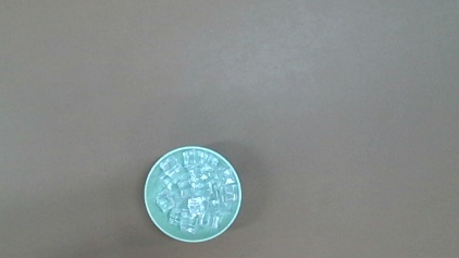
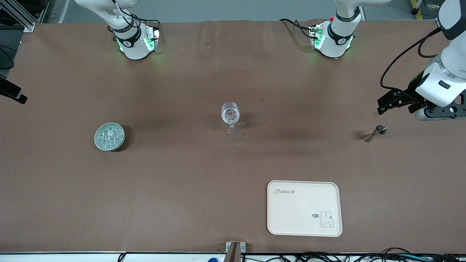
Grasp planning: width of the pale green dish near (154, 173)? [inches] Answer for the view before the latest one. 5.4 inches
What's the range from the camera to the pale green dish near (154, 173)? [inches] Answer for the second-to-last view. 23.1 inches
